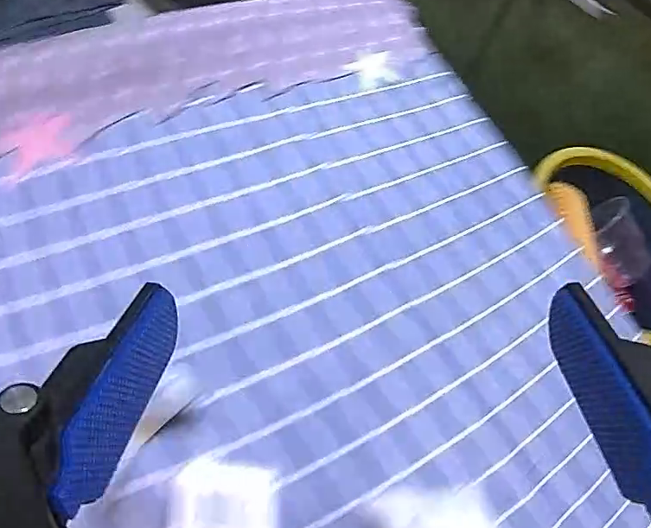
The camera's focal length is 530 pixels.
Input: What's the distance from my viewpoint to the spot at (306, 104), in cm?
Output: around 37.8 cm
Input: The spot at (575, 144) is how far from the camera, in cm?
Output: around 77.3 cm
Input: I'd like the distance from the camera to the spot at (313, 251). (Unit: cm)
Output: around 32.0 cm
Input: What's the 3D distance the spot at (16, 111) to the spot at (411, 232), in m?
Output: around 0.275 m
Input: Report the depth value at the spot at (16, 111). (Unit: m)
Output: around 0.296 m
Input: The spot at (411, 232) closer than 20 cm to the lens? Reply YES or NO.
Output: NO
